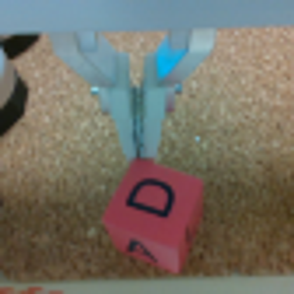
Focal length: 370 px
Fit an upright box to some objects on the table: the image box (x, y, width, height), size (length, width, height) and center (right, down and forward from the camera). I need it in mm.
- red letter cube: [102, 161, 101, 112]; [40, 38, 36]; [5, 32, 176] mm

